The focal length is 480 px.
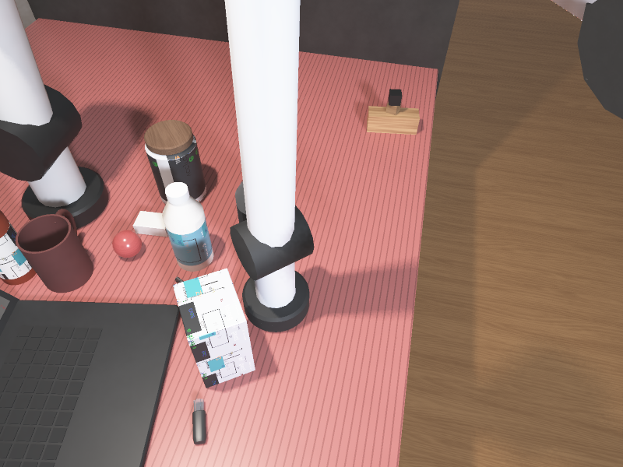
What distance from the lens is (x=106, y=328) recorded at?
652 mm

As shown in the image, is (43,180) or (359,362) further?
(43,180)

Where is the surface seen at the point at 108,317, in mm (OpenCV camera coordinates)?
(-282, 117, 663)

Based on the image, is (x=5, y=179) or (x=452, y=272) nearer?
(x=5, y=179)

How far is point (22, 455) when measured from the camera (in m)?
0.54

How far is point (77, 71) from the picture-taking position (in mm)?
1094

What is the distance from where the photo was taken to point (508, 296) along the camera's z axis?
1.52m

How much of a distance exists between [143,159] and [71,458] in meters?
0.53

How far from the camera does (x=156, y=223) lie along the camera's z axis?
76.4 cm

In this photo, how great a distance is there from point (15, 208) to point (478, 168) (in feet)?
5.33

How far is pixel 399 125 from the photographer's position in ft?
3.09

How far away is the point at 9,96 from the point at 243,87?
408 mm

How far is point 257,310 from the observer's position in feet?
2.12

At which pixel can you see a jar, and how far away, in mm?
(174, 157), 729 mm

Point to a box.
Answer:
(215,327)

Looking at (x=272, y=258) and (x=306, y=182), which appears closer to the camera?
(x=272, y=258)

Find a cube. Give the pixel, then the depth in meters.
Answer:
(395,97), 0.905 meters

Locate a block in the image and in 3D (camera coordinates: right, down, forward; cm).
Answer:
[392, 121], at (15.8, -22.0, 93.7)

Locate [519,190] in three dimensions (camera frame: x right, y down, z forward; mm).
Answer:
(802, -166, 1835)

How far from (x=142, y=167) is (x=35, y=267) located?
0.947 feet

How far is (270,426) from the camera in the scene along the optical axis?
58.1cm
